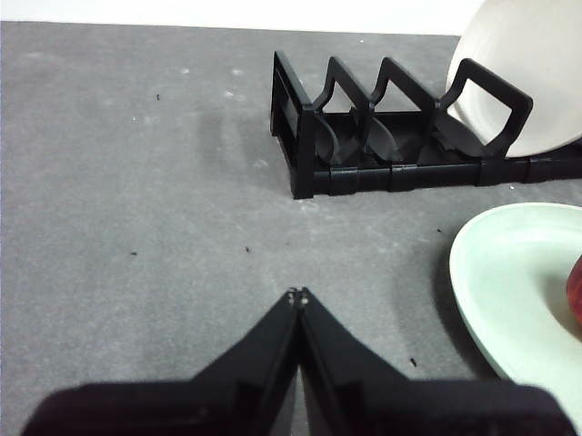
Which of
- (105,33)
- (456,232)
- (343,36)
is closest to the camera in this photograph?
(456,232)

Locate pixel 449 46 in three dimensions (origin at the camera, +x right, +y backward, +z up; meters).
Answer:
(0.251, -0.687, 0.285)

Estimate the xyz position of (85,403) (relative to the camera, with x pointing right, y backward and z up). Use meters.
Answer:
(-0.028, -0.054, -0.024)

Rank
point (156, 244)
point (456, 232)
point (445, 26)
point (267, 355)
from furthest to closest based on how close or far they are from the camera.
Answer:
point (445, 26), point (456, 232), point (156, 244), point (267, 355)

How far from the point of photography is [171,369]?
0.683 feet

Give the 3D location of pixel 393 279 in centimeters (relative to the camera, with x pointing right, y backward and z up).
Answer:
(6.2, -27.0, -4.0)

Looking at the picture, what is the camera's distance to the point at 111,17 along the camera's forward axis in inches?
24.78

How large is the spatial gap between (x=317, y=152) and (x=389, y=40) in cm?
43.3

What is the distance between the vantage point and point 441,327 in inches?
9.58

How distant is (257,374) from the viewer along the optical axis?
8.0 cm

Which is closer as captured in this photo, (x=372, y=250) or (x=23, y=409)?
(x=23, y=409)

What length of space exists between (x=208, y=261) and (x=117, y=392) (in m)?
0.215

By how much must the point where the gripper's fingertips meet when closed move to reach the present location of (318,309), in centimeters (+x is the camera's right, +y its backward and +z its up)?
(0.6, 2.0, 0.2)

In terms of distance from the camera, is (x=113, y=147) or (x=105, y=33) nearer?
(x=113, y=147)

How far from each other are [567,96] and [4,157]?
46.5 centimetres

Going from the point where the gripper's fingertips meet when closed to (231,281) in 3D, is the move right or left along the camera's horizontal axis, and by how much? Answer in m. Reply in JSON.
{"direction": "left", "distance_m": 0.041}

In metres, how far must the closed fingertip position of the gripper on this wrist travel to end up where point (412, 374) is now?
0.118

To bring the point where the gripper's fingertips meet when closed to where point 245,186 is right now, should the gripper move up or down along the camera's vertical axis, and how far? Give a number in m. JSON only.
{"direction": "up", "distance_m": 0.053}

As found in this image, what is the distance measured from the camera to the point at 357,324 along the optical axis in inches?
9.43

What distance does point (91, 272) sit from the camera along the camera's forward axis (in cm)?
25.2

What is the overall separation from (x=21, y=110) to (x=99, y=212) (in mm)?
190

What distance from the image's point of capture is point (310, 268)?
271 millimetres

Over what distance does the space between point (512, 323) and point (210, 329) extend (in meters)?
0.175

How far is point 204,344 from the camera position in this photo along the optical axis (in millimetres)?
220

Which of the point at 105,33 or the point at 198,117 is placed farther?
the point at 105,33

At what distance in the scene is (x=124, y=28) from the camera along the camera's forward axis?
0.614m

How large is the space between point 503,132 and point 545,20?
0.397ft
